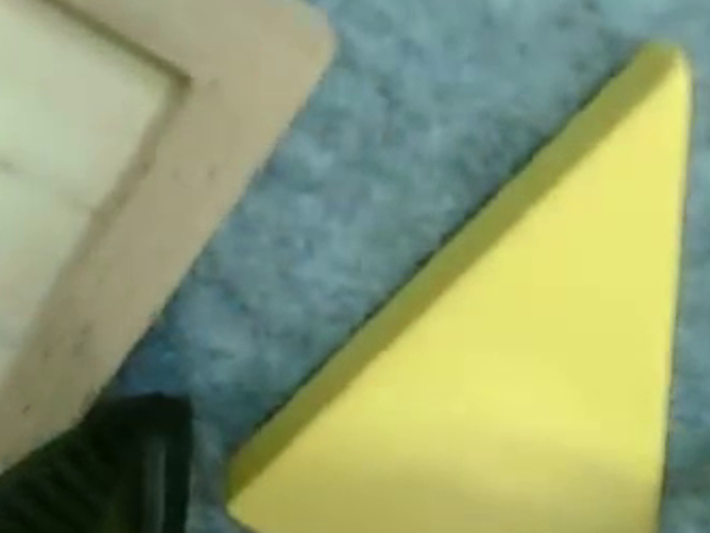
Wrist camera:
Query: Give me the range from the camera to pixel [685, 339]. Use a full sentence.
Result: The camera sees pixel [685, 339] at a depth of 11.3 cm.
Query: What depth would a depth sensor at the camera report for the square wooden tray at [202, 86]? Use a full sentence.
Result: Seen from the camera, the square wooden tray at [202, 86] lies at a depth of 8.7 cm.
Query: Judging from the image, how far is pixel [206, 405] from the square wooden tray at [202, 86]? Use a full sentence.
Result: The Euclidean distance from pixel [206, 405] to the square wooden tray at [202, 86] measures 4.3 cm.
